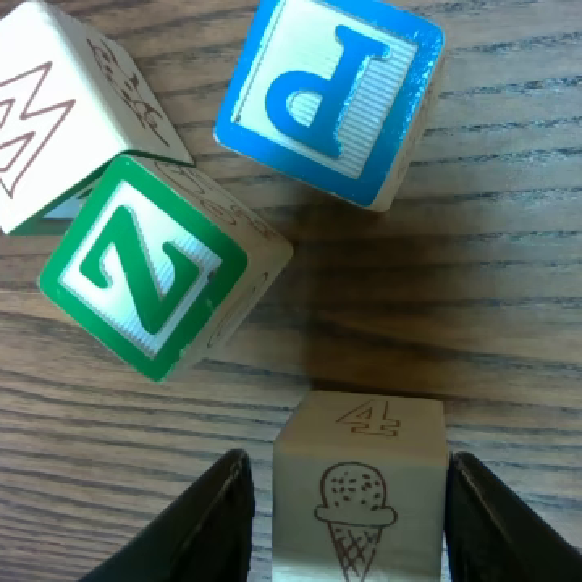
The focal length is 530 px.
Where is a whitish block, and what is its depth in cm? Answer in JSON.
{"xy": [359, 476], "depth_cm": 8.9}
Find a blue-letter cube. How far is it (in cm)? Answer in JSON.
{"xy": [330, 88], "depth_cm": 8.2}
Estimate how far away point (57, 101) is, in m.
0.089
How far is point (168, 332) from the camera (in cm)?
9.1
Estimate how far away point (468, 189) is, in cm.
11.0
